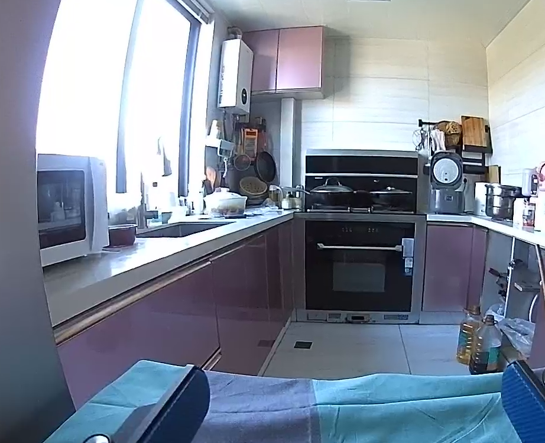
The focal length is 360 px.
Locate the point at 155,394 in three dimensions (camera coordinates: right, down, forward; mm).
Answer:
(-153, 202, 394)

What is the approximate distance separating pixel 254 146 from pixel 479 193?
177.4cm

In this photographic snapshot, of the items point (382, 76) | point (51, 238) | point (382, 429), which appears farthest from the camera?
point (382, 76)

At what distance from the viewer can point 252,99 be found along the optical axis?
115.85 inches

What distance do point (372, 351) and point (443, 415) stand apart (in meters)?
1.84

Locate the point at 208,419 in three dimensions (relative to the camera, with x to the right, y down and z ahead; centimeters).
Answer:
(-7.7, 20.1, 33.9)

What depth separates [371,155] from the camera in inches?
109.40

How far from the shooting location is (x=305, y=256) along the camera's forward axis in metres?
2.52

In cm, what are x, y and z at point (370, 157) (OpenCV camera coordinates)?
(75.5, -51.9, 278.0)

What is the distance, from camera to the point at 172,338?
2.908 ft

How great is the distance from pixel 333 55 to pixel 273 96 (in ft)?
2.06

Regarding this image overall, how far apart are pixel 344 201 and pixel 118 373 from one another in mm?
2174

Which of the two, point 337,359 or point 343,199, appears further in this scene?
point 343,199

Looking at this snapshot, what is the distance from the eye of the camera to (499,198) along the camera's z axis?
6.318 feet

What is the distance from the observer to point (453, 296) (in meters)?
2.31

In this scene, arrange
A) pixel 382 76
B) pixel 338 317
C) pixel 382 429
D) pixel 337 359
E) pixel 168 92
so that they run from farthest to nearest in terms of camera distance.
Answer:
1. pixel 382 76
2. pixel 338 317
3. pixel 168 92
4. pixel 337 359
5. pixel 382 429

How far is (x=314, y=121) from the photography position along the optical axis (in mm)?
2980

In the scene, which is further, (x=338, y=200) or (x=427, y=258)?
(x=338, y=200)

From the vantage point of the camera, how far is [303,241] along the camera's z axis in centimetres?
252.2

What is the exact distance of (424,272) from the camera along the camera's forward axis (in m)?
2.34

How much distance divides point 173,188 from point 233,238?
1134 mm

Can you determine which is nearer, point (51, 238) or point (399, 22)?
point (51, 238)

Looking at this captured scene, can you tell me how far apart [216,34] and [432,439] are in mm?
2710
